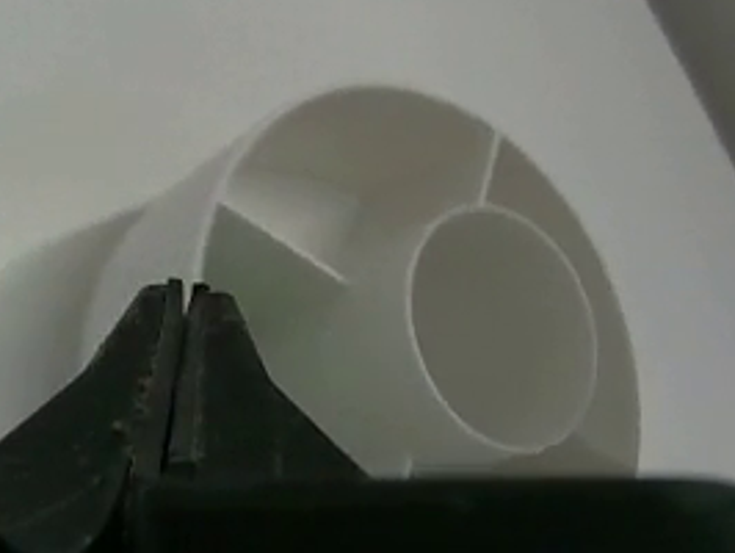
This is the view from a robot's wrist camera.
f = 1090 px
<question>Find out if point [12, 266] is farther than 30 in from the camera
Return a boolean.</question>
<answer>false</answer>
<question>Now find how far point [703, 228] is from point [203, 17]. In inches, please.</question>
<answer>11 in</answer>
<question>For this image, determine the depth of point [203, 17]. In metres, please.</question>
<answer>0.39 m</answer>
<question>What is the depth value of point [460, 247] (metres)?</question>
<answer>0.29 m</answer>
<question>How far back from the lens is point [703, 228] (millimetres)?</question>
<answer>542 mm</answer>
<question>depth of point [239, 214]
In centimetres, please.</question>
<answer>26 cm</answer>
